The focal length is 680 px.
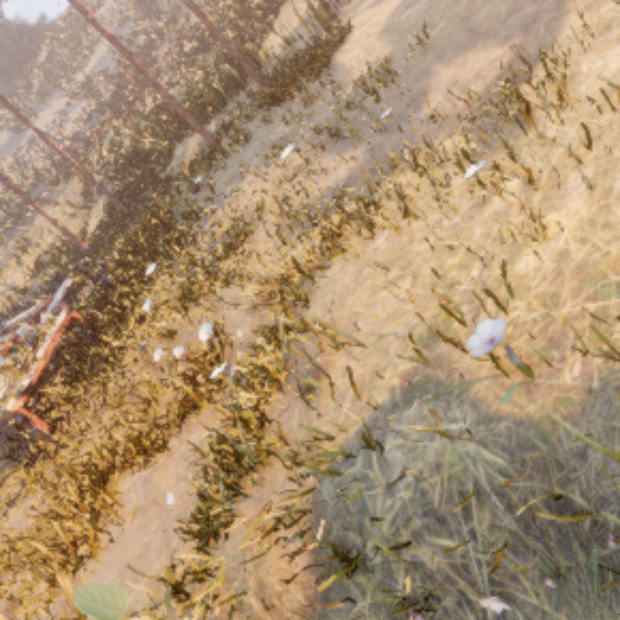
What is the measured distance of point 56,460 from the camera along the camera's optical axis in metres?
10.5

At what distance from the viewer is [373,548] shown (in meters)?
4.44

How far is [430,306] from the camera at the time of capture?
4.70 metres

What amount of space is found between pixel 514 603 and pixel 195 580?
8.30 feet

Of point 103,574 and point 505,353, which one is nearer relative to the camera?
point 505,353

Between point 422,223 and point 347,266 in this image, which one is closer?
point 422,223

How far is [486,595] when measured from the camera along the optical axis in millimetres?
3977

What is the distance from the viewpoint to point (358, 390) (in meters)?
5.11

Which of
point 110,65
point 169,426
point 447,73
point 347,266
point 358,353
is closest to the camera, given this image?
point 358,353

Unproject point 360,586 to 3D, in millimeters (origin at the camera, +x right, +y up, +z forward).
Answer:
(363, -1772, 4664)

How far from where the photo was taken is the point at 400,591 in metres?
4.35

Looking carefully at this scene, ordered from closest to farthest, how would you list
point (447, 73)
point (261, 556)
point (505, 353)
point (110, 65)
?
1. point (505, 353)
2. point (261, 556)
3. point (447, 73)
4. point (110, 65)

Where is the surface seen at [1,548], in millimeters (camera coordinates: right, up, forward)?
(-3883, -2994, 9844)

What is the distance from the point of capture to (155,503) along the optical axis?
25.7 ft

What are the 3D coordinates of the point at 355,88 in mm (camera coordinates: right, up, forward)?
(887, 4125, 12289)

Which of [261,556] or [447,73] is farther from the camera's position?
[447,73]

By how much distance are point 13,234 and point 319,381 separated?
113ft

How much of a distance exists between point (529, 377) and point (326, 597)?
2258mm

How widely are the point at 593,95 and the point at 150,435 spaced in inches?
239

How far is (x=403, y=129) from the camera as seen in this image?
9.60 metres

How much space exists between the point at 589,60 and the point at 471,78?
2.96 meters

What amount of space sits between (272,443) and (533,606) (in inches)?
91.8

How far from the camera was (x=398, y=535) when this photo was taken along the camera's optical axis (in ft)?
13.9
